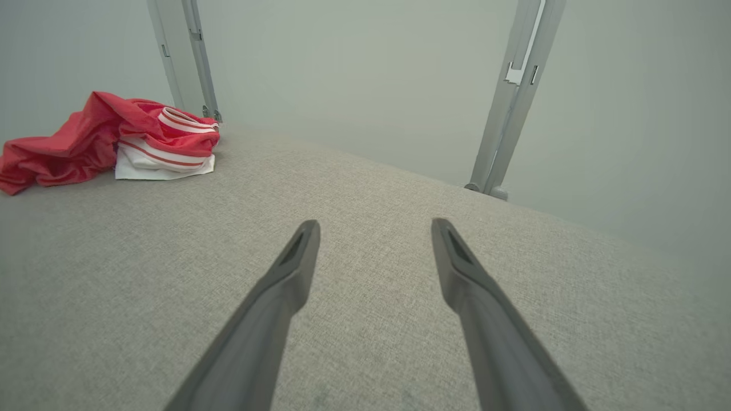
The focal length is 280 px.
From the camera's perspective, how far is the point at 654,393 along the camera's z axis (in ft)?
0.509

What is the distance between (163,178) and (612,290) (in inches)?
18.22

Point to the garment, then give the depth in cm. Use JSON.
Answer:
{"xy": [85, 137], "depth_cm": 28.8}

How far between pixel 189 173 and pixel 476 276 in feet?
1.185

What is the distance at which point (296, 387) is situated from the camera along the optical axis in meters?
0.158

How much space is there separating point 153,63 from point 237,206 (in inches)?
35.22

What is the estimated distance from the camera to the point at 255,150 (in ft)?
1.347

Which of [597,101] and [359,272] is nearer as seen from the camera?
[359,272]

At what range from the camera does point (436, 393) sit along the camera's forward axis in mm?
151

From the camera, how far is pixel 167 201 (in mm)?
295

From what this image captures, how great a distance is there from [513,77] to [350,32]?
346 mm

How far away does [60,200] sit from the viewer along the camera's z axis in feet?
0.943

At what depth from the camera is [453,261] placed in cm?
8.6

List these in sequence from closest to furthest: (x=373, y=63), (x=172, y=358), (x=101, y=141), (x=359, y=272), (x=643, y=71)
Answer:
1. (x=172, y=358)
2. (x=359, y=272)
3. (x=101, y=141)
4. (x=643, y=71)
5. (x=373, y=63)

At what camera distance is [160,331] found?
17.8 centimetres

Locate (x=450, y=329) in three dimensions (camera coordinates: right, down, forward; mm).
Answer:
(57, 84, 185)

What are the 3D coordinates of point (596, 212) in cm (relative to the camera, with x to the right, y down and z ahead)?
(44.6, 1.7, 52.7)

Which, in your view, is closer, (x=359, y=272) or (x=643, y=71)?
(x=359, y=272)
